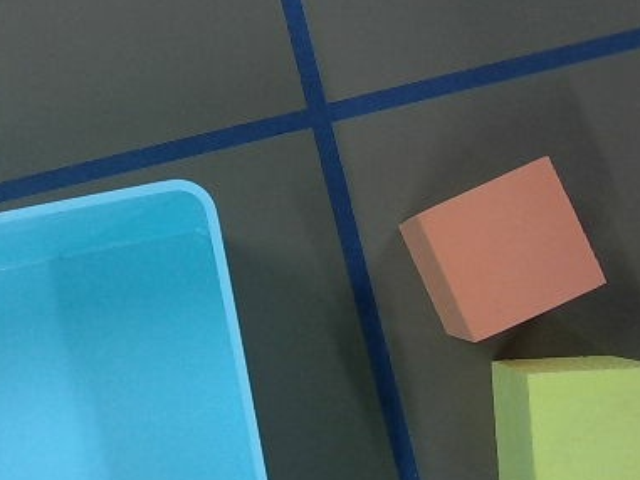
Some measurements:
Q1. How long would a straight line from the spot at column 551, row 425 to the spot at column 128, row 54 be in cm? Number only.
A1. 27.1

Q2. What distance is the spot at column 350, row 274 from the camera at in cm? Number only.
A2. 39.8

Q3. Camera-to-spot at column 535, row 344 range in cm? Number only.
A3. 40.1

Q4. If you stretched a string from the spot at column 103, row 433 straight to the spot at column 372, row 264, how long would it be in cm? Number only.
A4. 16.1

